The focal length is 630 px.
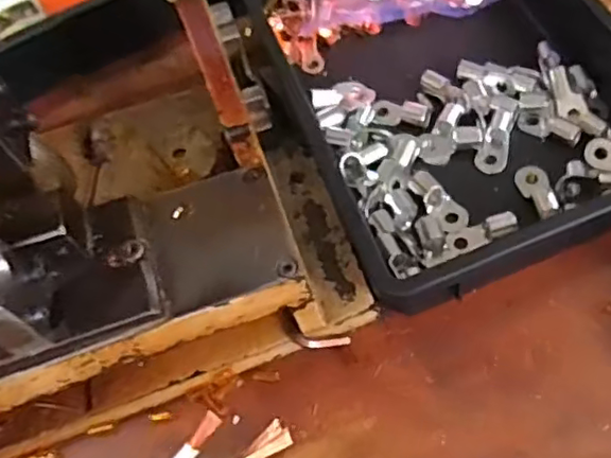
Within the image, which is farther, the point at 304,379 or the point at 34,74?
the point at 34,74

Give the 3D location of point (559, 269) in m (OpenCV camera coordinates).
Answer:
(0.172, 0.027, 0.403)

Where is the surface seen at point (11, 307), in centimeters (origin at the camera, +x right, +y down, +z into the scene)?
(-12.9, 3.7, 32.0)

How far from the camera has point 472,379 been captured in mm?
378

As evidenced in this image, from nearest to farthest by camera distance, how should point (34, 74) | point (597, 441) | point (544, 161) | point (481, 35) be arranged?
point (597, 441) → point (544, 161) → point (481, 35) → point (34, 74)

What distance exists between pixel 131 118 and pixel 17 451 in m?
0.257

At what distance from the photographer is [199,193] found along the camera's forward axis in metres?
0.393

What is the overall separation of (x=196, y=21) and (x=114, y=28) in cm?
34.6

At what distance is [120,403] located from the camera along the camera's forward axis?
0.409 m

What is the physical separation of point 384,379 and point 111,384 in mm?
164

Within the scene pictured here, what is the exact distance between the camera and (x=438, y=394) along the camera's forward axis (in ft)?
1.240

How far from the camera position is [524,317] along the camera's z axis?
389 millimetres

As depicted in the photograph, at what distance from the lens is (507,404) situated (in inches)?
14.30

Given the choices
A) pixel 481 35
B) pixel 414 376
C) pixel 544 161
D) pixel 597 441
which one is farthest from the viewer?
pixel 481 35

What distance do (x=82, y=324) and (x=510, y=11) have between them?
447mm

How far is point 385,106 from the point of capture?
51.1 cm

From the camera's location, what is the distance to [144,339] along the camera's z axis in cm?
35.7

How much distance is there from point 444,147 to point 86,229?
25.0 centimetres

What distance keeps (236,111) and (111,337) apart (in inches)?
5.80

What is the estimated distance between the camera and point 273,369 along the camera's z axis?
16.13 inches

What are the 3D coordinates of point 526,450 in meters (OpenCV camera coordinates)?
(0.128, 0.129, 0.346)

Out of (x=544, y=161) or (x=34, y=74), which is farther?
(x=34, y=74)

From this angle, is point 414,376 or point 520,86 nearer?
point 414,376
